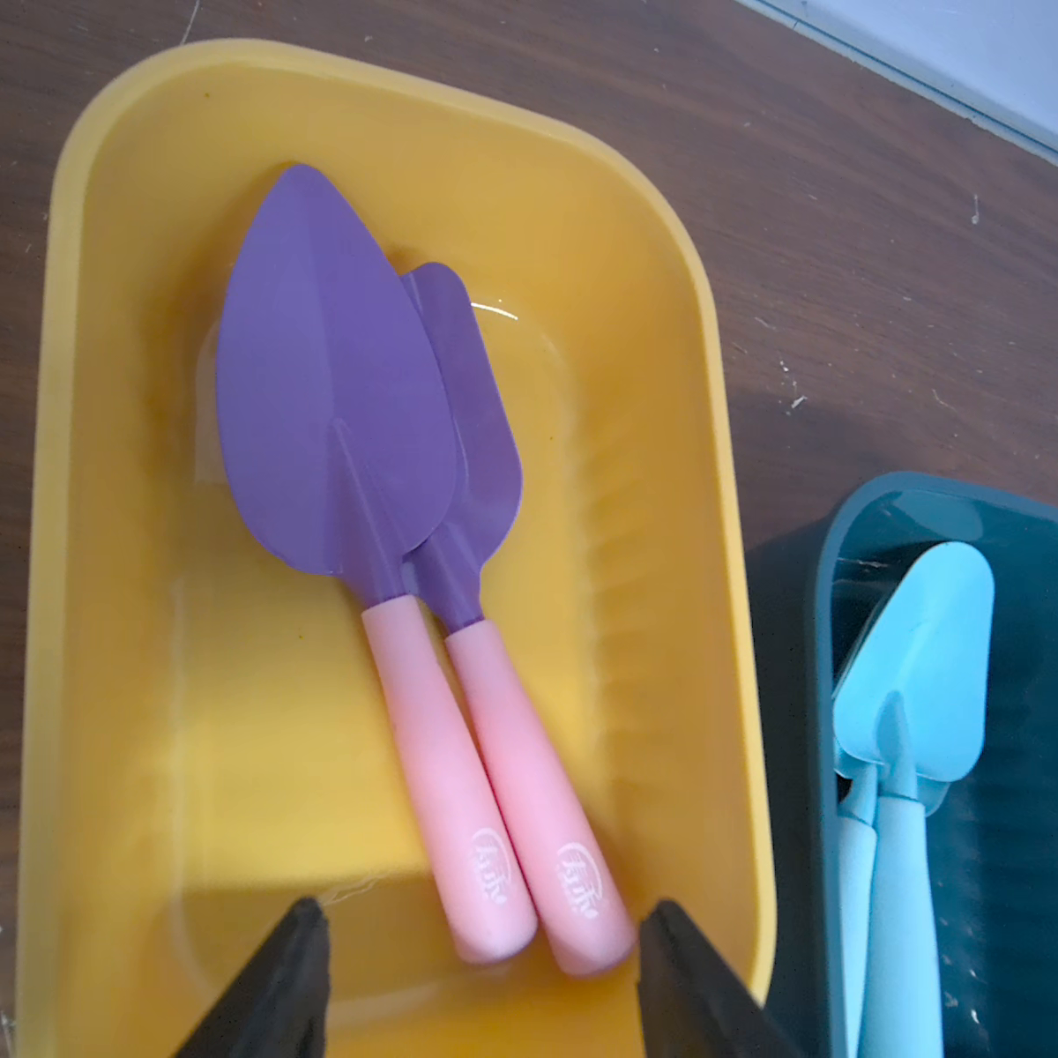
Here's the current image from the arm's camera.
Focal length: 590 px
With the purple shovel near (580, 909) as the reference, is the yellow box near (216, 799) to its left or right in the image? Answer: left
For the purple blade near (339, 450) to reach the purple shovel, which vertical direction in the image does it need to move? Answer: down
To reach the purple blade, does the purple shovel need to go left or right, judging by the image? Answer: left
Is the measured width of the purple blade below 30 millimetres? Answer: no
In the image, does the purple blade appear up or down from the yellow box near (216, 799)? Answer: up
